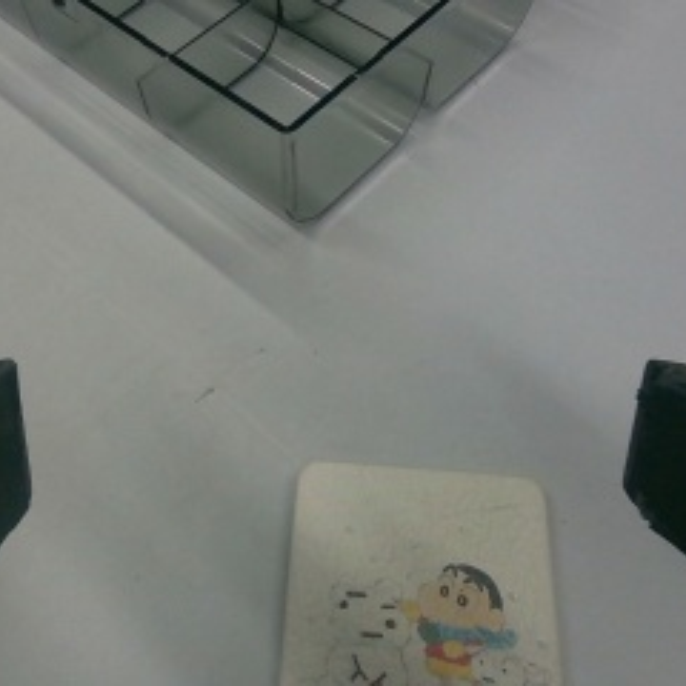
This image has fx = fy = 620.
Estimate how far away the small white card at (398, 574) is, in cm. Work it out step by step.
Actual size: about 5.9 cm
Edge pixels: (290, 574), (550, 574)
Size in the image = 550 - 290 = 260 px
Depth = focal length * actual size / size in the image = 620 * 5.9 / 260 = 14.1 cm
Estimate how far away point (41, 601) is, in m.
0.14
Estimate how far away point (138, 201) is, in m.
0.20
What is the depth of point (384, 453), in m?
0.15
